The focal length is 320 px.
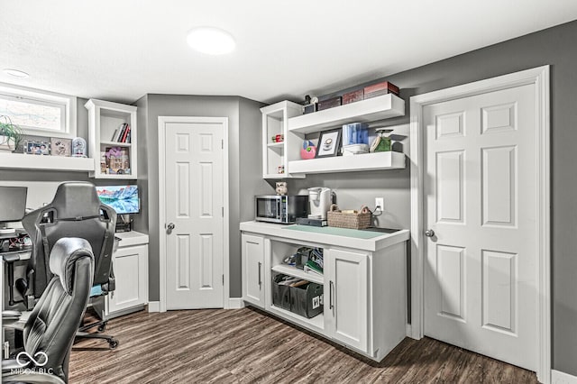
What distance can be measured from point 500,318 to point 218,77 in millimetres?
2962

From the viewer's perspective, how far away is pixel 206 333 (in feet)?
9.22

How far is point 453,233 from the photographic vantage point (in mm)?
2525

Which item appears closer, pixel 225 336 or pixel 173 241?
pixel 225 336

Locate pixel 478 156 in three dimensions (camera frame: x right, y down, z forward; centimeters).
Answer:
(142, -27, 238)

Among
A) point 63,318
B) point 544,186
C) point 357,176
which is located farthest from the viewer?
point 357,176

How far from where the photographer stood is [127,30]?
2.01 meters

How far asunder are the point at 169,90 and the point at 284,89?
1.17 metres

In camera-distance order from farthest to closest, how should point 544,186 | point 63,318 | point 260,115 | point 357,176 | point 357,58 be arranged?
point 260,115 > point 357,176 > point 357,58 > point 544,186 > point 63,318

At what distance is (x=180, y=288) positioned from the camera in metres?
3.36

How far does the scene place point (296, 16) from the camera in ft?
6.16

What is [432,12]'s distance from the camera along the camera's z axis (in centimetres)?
184

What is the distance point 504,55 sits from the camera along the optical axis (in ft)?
7.32

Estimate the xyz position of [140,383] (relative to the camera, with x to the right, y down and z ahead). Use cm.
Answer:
(-97, 126, 209)

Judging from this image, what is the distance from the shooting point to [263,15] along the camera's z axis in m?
1.87

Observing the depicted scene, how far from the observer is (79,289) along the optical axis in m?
1.13

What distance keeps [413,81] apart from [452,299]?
71.5 inches

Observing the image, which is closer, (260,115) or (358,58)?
(358,58)

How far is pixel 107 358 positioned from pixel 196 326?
754 millimetres

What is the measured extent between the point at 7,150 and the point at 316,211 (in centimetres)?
293

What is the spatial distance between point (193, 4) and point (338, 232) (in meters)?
1.90

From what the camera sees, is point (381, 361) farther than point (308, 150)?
No

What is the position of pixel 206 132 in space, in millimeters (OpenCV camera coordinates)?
(-869, -639, 3393)
